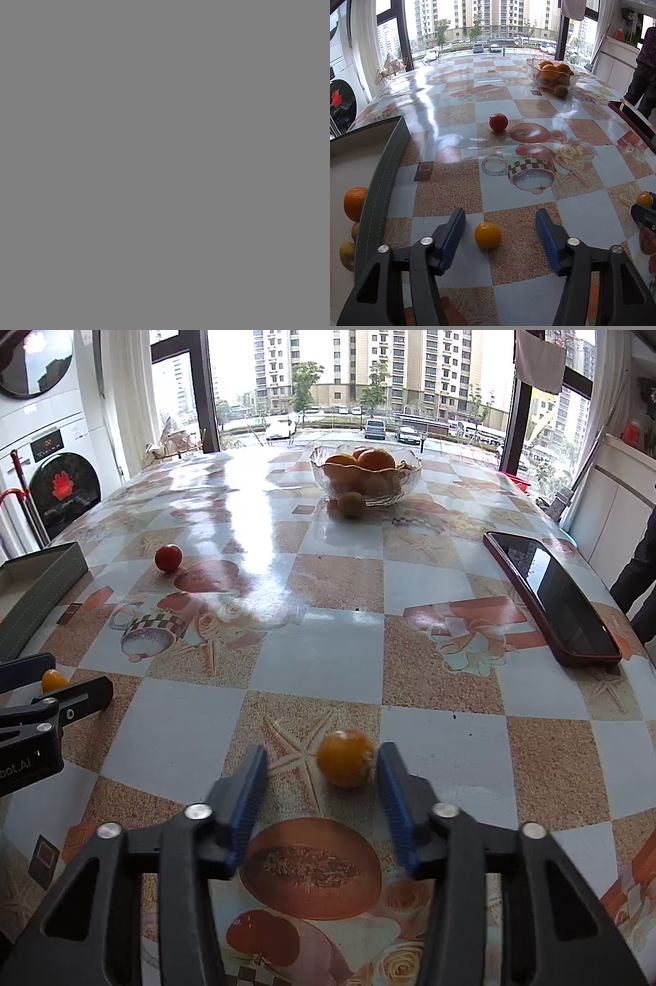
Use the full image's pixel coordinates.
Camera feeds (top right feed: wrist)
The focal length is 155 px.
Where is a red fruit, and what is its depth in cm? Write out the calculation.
Position in the image: (498, 122)
Edge pixels: (492, 114), (504, 130)
Size in the image = sqrt((504 - 492)**2 + (130 - 114)**2) = 20 px
Real size ~ 2.4 cm
Depth = focal length * real size / size in the image = 155 * 2.4 / 20 = 18.6 cm
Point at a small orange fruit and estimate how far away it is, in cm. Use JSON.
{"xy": [487, 235], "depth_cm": 10.0}
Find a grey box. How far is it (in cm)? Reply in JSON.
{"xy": [381, 175], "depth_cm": 11.5}
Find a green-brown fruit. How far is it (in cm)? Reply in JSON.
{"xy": [561, 91], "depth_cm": 25.5}
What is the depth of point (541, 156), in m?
0.168
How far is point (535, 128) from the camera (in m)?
0.200
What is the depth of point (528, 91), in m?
0.275
